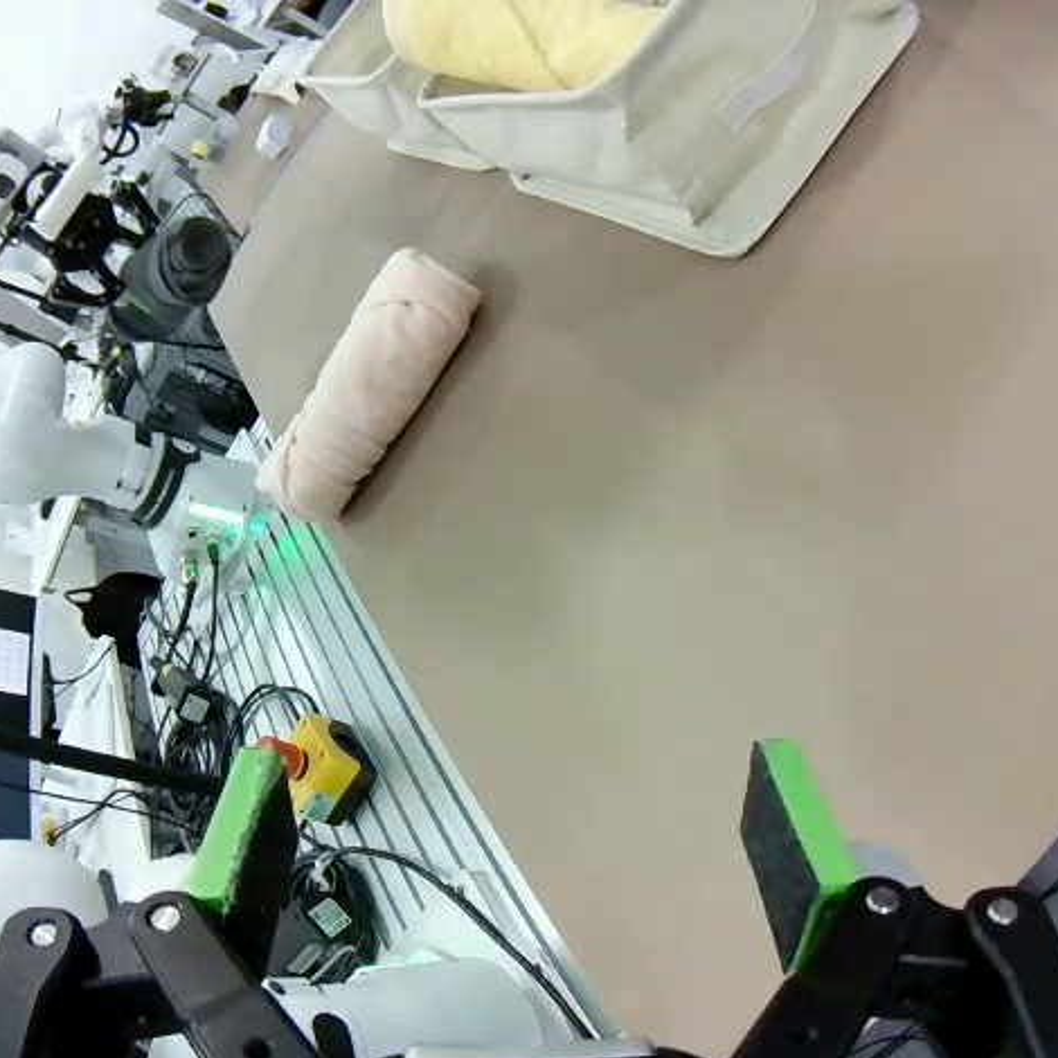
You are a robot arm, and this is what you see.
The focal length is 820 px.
In camera coordinates, the cream towel @ column 404, row 336 has a depth of 55 cm.
Edge to edge, the cream towel @ column 404, row 336 spans 7 cm.
The camera sees the yellow towel @ column 498, row 43 at a depth of 42 cm.
The estimated length of the cream towel @ column 404, row 336 is 21 cm.
